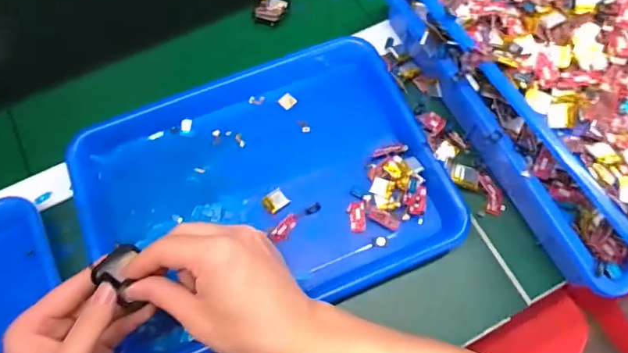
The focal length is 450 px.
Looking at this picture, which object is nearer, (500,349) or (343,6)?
(343,6)

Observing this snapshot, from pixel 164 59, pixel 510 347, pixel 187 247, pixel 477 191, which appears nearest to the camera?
pixel 187 247

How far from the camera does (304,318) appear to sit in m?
0.292

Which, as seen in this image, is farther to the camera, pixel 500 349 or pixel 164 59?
pixel 500 349

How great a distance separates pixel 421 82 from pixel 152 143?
0.289m

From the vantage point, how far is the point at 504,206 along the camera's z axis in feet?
1.437

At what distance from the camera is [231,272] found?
274mm

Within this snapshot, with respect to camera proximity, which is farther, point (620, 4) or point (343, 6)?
point (343, 6)

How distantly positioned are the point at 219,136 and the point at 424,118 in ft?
0.692

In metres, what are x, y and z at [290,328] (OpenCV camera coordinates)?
(-0.015, 0.096, 0.284)

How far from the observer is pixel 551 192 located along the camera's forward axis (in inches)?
15.51

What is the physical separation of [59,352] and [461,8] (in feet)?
1.347

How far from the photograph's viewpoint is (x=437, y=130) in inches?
17.44

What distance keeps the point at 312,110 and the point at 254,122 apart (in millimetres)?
62

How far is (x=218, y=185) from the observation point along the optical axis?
1.499 feet

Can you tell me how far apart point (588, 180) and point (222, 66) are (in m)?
0.435

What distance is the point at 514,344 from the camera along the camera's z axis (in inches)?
27.00

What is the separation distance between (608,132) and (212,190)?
353 millimetres

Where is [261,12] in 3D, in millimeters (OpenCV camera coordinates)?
(-61, -190, 528)

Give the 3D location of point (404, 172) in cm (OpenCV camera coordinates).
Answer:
(8.7, -0.4, 43.7)

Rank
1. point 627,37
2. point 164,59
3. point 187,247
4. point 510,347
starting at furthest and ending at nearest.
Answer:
point 510,347 > point 164,59 > point 627,37 > point 187,247

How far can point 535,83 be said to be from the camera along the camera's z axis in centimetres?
38.3

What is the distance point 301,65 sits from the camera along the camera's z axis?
0.481 m
